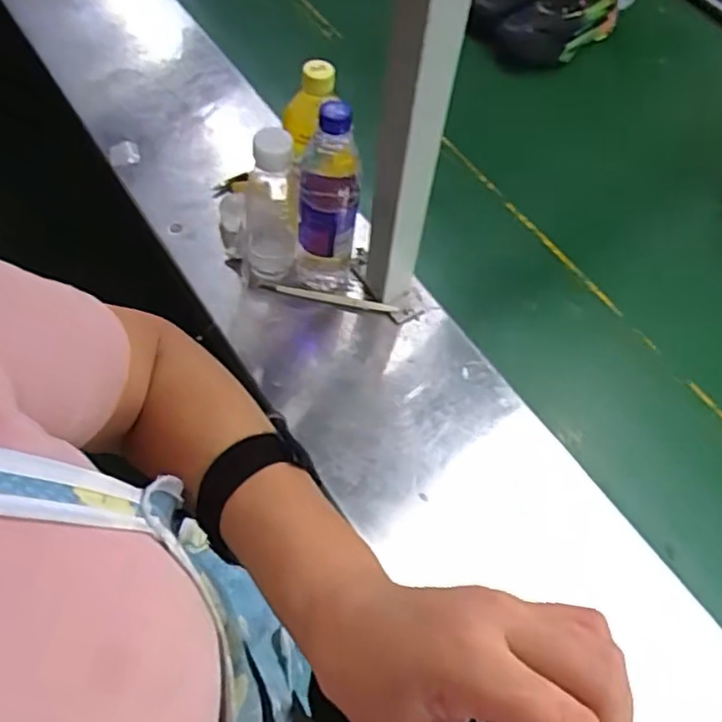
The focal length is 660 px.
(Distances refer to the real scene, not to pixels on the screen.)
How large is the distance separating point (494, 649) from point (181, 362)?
0.713ft

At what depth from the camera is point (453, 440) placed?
0.684 metres

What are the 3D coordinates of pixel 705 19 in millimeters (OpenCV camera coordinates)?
(579, -573, 1110)

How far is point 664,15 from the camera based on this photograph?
1.099 meters

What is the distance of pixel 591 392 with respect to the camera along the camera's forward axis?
796mm

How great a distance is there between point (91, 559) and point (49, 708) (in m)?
0.045

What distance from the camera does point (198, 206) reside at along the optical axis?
0.807 metres

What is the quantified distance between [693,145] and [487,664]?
45.16 inches

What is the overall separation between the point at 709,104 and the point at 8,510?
1231 mm

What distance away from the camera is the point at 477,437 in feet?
2.257

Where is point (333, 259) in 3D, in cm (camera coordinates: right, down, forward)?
(-3.0, -11.1, 72.2)

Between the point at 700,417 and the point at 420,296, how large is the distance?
348 millimetres

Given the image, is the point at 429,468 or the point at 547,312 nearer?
the point at 429,468

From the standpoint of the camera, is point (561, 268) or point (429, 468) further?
point (561, 268)

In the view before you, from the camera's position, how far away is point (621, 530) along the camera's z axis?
2.124 feet

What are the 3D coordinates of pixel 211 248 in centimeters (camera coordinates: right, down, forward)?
(-17.6, -13.3, 77.8)

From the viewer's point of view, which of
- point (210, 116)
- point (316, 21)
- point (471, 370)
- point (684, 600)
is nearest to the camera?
point (684, 600)

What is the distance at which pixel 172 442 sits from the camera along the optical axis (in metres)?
0.324

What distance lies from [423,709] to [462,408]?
1.616ft

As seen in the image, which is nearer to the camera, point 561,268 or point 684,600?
point 684,600

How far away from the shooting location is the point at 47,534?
21.0 cm

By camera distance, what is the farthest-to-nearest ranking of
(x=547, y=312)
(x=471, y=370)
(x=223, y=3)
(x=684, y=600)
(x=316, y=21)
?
(x=223, y=3), (x=316, y=21), (x=547, y=312), (x=471, y=370), (x=684, y=600)

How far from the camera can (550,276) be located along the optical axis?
2.723 ft
